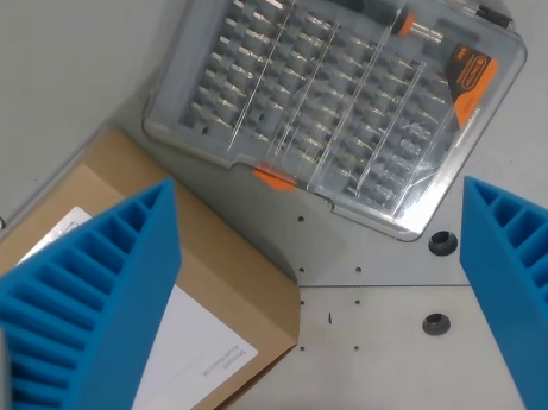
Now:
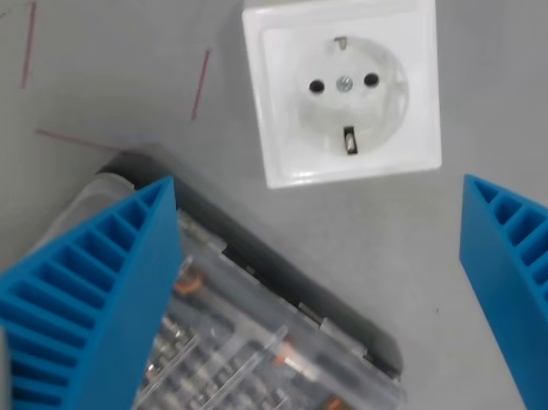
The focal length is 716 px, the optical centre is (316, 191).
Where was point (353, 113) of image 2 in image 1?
out of view
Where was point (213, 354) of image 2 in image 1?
[352, 39]
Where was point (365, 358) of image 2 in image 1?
[478, 14]
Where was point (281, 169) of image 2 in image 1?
out of view
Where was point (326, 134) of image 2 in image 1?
out of view
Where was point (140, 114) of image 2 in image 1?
out of view
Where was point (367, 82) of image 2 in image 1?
out of view
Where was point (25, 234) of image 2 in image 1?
out of view
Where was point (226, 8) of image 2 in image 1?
out of view
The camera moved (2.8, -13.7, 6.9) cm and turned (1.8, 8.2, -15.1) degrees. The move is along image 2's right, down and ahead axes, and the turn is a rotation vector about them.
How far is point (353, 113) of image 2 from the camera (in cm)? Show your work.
Match in image 1: out of view, so can't triangulate
Depth ≈ 25.3 cm
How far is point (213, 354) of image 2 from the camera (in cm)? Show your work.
Match in image 1: (352, 39)
Lens distortion: small
With the camera's turn undone = (352, 39) rotated by (-1.8, -8.2, 15.1) degrees = (286, 63)
Parallax in y = 63 - 354 = -291 px
Pixels from centre = 63 - 191 = -128 px
Depth = (focal length · move down - pixels from centre · move ahead) / parallax = (716 · (-13.7) - (-128) · 6.9) / (-291) = (-9809.2 - (-883.2)) / (-291) = -8926 / (-291) = 30.7 cm
